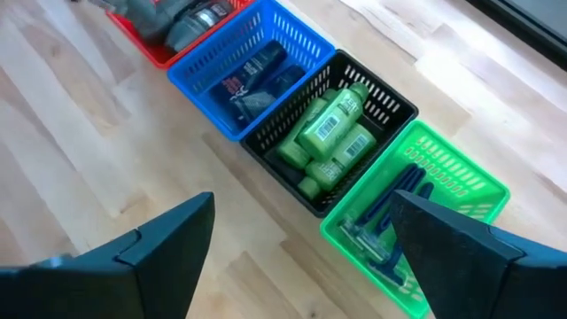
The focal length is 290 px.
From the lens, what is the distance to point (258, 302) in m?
0.29

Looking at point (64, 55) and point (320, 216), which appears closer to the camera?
point (320, 216)

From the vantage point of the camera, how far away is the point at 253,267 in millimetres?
301

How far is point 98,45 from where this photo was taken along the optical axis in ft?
1.26

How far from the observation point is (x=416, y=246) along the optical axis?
9.8 centimetres

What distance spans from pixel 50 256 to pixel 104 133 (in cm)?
14.5

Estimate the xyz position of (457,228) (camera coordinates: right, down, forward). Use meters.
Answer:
(0.048, 0.019, 0.078)

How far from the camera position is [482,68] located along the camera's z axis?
371 mm

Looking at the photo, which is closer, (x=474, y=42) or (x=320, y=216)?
(x=320, y=216)

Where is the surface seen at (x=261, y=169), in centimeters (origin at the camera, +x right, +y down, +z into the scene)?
(-2.5, 1.1, 33.2)

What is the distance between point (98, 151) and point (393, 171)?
34.6 cm

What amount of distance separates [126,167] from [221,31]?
7.52 inches

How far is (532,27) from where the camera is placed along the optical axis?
0.37 m

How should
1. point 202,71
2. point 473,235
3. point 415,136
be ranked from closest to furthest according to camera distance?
1. point 473,235
2. point 415,136
3. point 202,71

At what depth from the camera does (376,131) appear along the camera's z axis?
339mm

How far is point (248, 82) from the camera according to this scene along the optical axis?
0.34 meters

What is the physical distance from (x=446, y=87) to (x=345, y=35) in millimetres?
148

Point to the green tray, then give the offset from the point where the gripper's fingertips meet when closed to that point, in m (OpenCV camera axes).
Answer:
[444, 177], offset (0.164, 0.001, 0.202)
